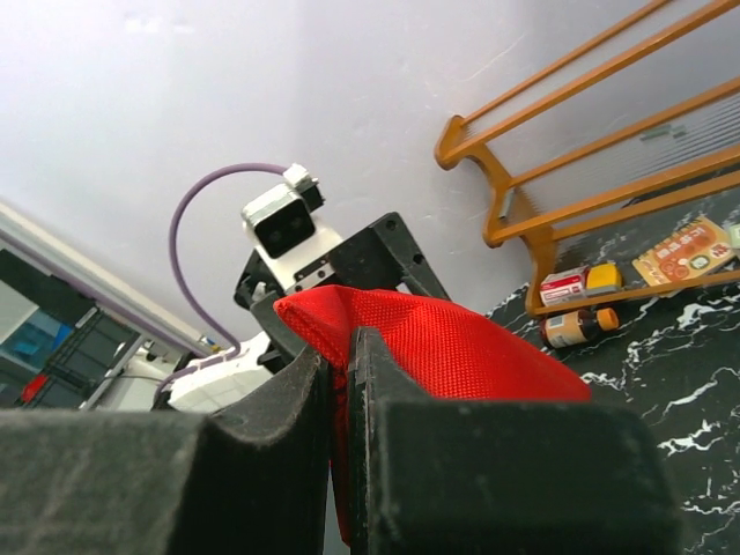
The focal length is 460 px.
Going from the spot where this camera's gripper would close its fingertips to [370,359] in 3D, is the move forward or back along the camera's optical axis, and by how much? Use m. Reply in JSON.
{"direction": "back", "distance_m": 0.042}

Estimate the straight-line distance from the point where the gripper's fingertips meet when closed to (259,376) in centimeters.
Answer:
36.8

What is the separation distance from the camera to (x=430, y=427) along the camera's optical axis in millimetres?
33

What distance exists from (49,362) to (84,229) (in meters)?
2.101

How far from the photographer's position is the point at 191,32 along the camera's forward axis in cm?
63.5

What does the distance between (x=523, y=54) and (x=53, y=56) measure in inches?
26.72

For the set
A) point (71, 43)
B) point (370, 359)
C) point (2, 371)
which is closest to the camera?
point (370, 359)

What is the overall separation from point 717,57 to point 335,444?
0.851 m

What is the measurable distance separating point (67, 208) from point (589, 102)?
0.853 m

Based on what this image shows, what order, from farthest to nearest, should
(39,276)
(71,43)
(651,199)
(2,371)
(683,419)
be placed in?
(2,371), (39,276), (651,199), (71,43), (683,419)

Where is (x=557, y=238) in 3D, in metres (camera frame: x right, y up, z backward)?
(0.324, 0.075, -0.786)

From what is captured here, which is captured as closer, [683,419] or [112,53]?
[683,419]

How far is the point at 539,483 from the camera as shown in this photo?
31mm

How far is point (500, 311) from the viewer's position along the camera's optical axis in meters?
0.821

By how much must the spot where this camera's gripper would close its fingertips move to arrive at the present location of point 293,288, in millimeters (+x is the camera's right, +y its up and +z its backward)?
(-49, 12, -184)

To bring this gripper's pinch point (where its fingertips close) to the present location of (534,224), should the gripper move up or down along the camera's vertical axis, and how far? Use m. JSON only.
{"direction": "up", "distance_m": 0.096}

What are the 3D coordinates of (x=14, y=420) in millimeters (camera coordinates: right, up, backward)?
(-26, -10, -33)

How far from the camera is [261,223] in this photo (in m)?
0.313

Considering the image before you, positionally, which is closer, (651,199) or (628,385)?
(628,385)

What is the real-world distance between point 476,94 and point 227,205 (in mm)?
438

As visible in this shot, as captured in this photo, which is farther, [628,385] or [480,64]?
[480,64]

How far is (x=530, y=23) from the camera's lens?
0.654 metres

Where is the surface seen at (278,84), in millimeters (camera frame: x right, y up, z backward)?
(-138, 293, -673)

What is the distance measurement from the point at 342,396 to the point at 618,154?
25.22 inches

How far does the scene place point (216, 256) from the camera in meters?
0.802

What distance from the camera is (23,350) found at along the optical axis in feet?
10.358

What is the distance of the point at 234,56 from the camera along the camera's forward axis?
2.138 feet
